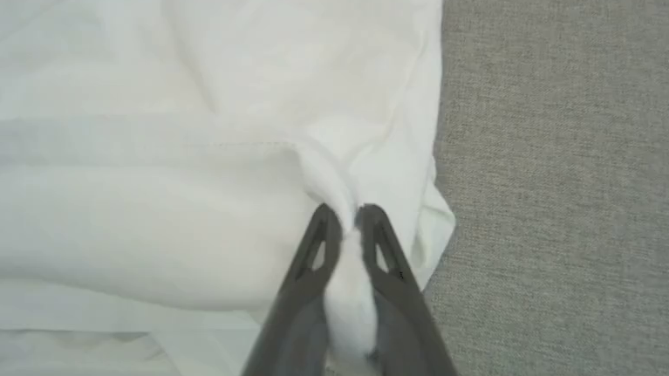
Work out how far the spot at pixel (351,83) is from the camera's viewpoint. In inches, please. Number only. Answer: 6.3
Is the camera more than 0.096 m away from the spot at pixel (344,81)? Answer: Yes
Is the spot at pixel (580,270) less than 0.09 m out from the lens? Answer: No
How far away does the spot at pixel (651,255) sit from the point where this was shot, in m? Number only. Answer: 0.158
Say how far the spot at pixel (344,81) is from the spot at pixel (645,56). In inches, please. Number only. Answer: 5.3
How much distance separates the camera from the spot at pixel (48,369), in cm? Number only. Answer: 16.4
